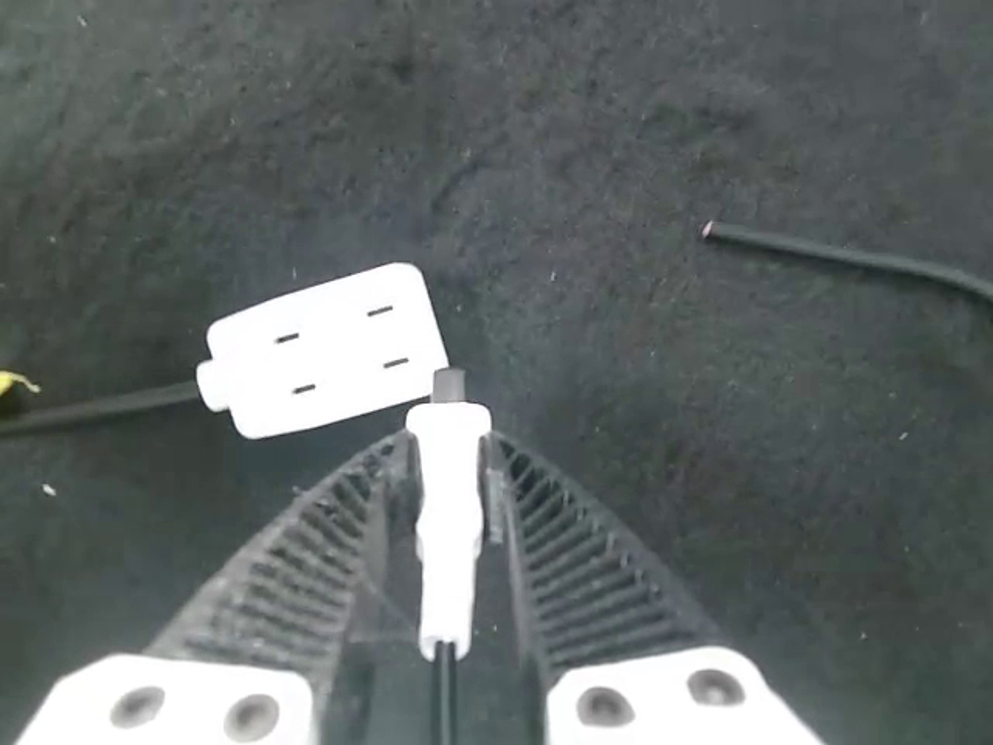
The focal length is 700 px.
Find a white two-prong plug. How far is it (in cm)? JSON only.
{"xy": [447, 544], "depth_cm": 11.9}
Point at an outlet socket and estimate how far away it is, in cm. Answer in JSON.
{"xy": [318, 371], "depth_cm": 16.1}
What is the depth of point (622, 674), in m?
0.08
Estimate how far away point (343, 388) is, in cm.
16.1
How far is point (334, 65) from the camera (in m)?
0.18
